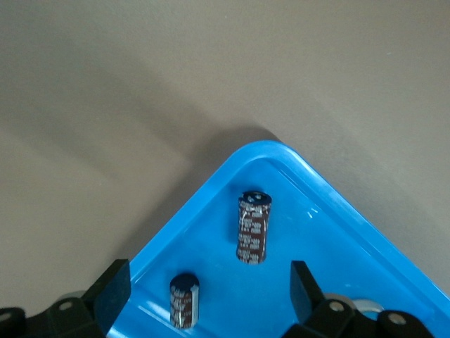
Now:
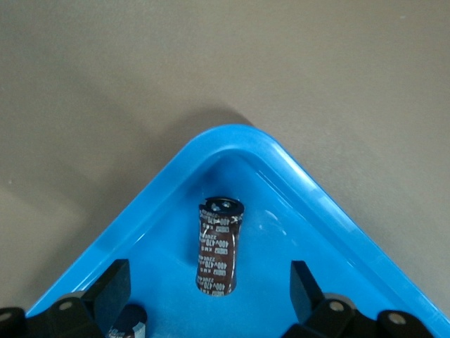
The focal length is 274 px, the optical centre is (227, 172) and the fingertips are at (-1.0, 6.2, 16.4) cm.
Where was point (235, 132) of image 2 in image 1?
[265, 146]
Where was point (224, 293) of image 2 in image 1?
[258, 262]
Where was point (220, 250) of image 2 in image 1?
[255, 230]
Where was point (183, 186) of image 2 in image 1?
[227, 186]
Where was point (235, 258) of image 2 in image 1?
[265, 236]
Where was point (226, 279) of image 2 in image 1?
[259, 252]
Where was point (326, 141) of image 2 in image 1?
[333, 147]
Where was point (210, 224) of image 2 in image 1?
[248, 211]
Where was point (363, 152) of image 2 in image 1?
[362, 154]
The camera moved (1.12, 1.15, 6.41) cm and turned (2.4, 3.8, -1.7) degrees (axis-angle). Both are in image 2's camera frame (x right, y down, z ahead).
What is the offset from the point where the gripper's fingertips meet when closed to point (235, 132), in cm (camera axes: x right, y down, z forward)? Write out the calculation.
In image 1: (265, 146)
Lens distortion: small
Without the rotation = (265, 146) rotated by (-2.4, -3.8, 1.7) degrees = (247, 159)
Disparity in y = 159 - 132 = 27 px
Pixels from centre = 159 - 172 = -13 px
Depth = (focal length × move down - pixels from centre × move ahead) / disparity = (274 × 1.15 - (-13) × 6.41) / 27 = (315.1 - (-83.33)) / 27 = 398.43 / 27 = 14.8 cm
Right of the camera = (x - centre x) × depth / focal length = (235 - 227) × 14.8 / 274 = 0.4 cm
Down from the camera = (y - centre y) × depth / focal length = (132 - 172) × 14.8 / 274 = -2.2 cm
From the fingertips = (right, down, depth) - fingertips = (0.4, -2.2, 14.8) - (-1.0, 6.2, 16.4) = (1.4, -8.4, -1.6) cm
Between the fingers? no
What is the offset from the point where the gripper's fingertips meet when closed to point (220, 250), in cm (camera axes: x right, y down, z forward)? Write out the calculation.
In image 1: (255, 230)
Lens distortion: small
Without the rotation = (255, 230) rotated by (-2.4, -3.8, 1.7) degrees = (235, 242)
Disparity in x = 235 - 220 = 15 px
Pixels from centre = 235 - 227 = 8 px
Depth = (focal length × move right - pixels from centre × move ahead) / disparity = (274 × 1.12 - 8 × 6.41) / 15 = (306.88 - 51.28) / 15 = 255.6 / 15 = 17.0 cm
Right of the camera = (x - centre x) × depth / focal length = (220 - 227) × 17.0 / 274 = -0.4 cm
Down from the camera = (y - centre y) × depth / focal length = (250 - 172) × 17.0 / 274 = 4.8 cm
From the fingertips = (right, down, depth) - fingertips = (-0.4, 4.8, 17.0) - (-1.0, 6.2, 16.4) = (0.6, -1.4, 0.6) cm
Between the fingers? maybe
